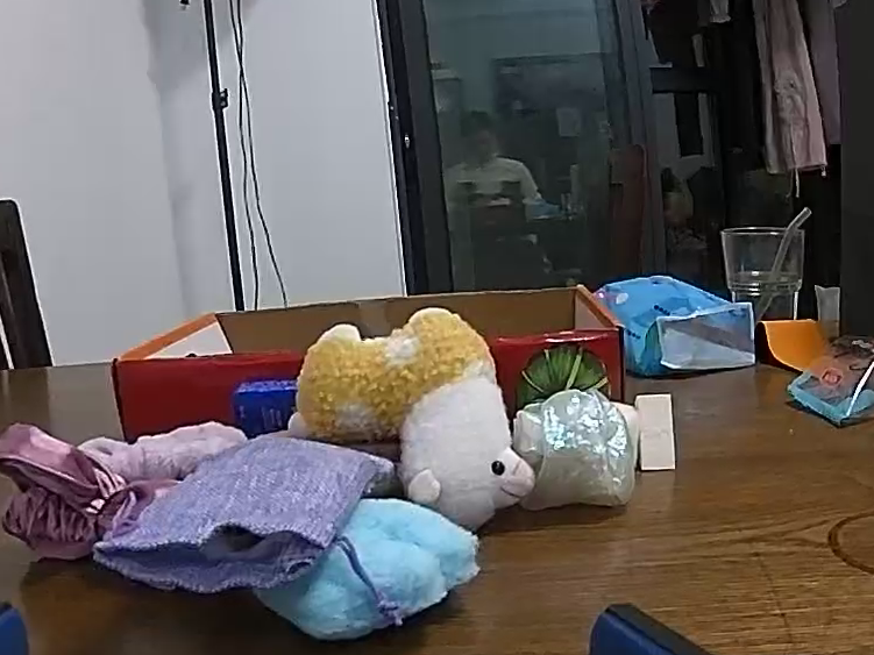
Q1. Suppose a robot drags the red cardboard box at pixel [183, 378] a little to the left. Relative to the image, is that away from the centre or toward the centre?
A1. Away from the centre.

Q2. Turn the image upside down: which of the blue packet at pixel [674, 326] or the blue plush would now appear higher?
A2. The blue plush.

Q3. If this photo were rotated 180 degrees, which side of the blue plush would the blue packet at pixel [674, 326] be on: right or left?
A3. Left.

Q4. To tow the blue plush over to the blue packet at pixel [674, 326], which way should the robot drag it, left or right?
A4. Right.

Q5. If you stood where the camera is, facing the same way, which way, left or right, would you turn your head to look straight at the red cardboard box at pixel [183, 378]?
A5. Left.

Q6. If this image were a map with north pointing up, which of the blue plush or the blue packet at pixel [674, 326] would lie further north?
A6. The blue packet.

